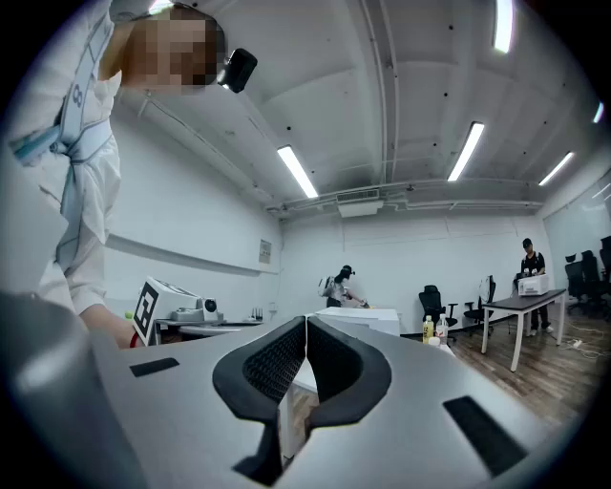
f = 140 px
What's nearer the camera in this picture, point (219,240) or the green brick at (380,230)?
not in this picture
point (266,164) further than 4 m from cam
no
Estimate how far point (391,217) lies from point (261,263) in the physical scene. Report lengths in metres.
3.23
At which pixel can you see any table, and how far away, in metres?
(354,318), 0.64 m
